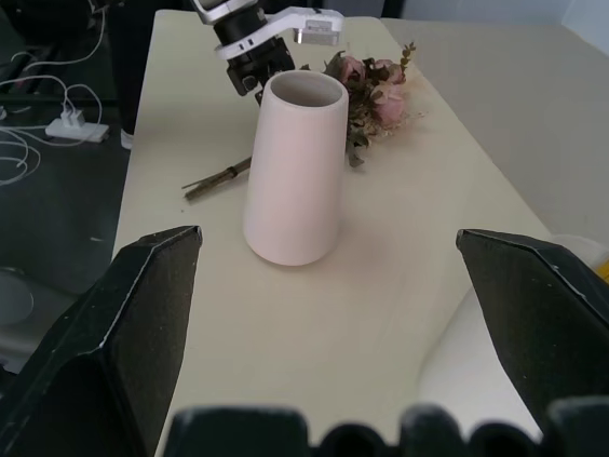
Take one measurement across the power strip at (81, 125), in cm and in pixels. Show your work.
Actual size ≈ 21.5 cm
Opposite edges: (52, 121), (108, 129)
Size in the image = sqrt((108 - 52)^2 + (129 - 121)^2) = 57 px
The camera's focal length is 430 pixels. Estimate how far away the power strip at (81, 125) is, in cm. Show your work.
Depth = focal length * actual size / size in the image = 430 * 21.5 / 57 = 162.2 cm
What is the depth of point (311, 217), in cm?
31.8
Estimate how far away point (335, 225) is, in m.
0.344
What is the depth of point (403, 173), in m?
0.468
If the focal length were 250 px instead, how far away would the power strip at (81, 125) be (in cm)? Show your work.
Depth = focal length * actual size / size in the image = 250 * 21.5 / 57 = 94.3 cm
